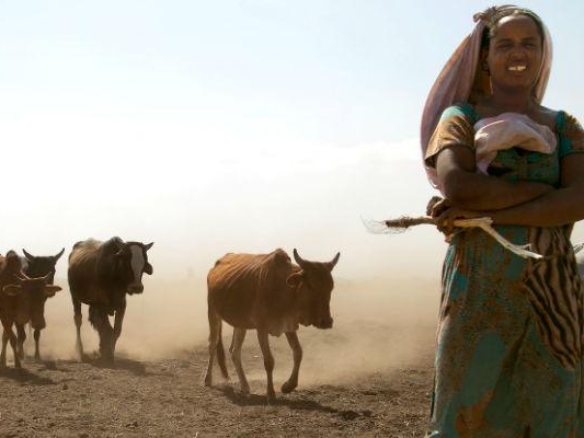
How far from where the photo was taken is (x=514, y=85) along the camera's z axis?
369 cm

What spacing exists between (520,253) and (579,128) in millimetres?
836

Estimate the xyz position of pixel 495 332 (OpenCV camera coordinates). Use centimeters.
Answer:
(80, 45, 344)

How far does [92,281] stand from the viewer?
16981mm

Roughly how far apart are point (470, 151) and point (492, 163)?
12cm

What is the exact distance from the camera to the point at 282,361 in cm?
1587

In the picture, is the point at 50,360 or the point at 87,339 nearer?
the point at 50,360

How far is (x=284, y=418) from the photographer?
9.72m

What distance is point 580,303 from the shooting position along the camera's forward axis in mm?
3562

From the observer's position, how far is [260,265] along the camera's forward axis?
1204 cm

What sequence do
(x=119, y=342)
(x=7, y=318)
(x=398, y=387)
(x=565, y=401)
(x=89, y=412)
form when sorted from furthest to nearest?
(x=119, y=342) → (x=7, y=318) → (x=398, y=387) → (x=89, y=412) → (x=565, y=401)

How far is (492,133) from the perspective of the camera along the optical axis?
138 inches

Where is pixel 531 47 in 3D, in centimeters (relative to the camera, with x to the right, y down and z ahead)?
(99, -71, 362)

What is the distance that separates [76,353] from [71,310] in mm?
25591

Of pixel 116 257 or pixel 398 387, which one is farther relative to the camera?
pixel 116 257

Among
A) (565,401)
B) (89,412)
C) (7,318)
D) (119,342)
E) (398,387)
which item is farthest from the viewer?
(119,342)

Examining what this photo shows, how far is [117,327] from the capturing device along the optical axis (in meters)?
16.4

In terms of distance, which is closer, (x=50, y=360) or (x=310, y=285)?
(x=310, y=285)

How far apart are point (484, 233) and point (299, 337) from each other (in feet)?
54.1

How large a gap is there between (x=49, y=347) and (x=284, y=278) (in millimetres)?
8836

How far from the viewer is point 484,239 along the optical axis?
138 inches

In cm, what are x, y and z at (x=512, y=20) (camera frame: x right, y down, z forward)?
(91, -83, 361)

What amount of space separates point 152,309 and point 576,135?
35.6 m
